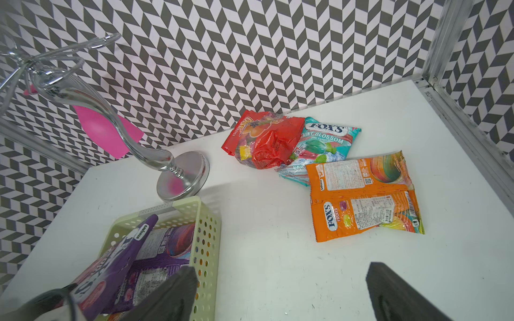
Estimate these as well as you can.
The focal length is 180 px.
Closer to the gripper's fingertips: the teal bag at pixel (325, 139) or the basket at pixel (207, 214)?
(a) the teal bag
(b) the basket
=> (b) the basket
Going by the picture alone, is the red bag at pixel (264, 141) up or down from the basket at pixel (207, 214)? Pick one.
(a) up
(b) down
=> (a) up
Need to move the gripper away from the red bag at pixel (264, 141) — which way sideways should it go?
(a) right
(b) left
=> (a) right
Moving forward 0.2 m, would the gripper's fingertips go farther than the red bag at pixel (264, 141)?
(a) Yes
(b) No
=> (b) No
